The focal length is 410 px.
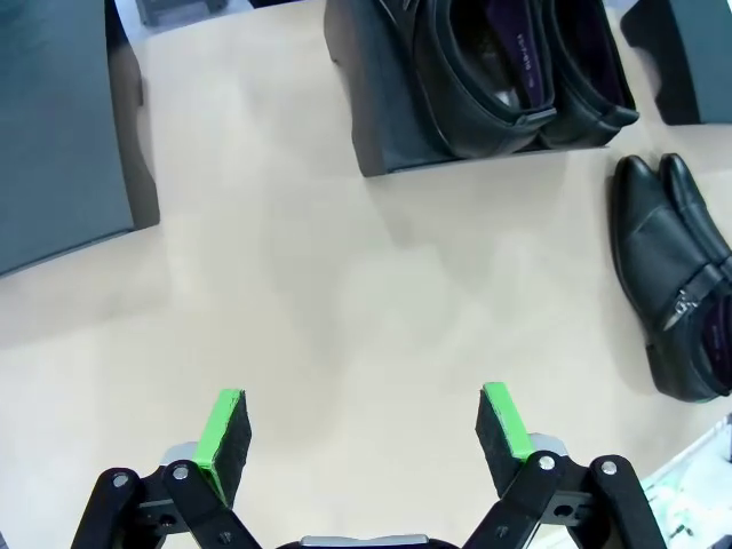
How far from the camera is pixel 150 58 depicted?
0.33 m

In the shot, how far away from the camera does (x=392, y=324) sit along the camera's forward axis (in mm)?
346

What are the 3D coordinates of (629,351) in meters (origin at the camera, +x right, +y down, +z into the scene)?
(0.285, 0.076, 0.381)

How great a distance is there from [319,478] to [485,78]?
32.9 cm

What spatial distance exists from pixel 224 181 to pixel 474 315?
0.24m

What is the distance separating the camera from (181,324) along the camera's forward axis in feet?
1.05

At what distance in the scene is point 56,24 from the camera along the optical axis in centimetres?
21.5

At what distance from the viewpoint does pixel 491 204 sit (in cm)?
36.6

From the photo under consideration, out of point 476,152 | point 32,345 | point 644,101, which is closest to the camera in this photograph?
point 476,152

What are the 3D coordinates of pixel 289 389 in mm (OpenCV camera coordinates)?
(-62, 89, 330)

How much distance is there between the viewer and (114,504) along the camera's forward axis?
79 mm

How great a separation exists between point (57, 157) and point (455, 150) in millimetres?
291

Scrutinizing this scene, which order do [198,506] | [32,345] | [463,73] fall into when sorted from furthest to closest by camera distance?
[32,345] > [463,73] > [198,506]

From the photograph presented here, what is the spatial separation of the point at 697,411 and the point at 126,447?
648 millimetres

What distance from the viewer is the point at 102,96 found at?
0.24 m

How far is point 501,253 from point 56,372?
16.75 inches

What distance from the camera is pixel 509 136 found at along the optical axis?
229mm

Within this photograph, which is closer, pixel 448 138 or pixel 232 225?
pixel 448 138

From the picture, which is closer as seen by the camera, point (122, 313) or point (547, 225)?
point (122, 313)

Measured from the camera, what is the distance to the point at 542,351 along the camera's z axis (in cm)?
36.4

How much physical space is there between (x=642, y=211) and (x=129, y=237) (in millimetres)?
486

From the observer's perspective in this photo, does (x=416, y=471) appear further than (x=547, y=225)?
No

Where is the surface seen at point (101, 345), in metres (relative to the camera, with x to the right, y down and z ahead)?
(-0.230, 0.057, 0.308)
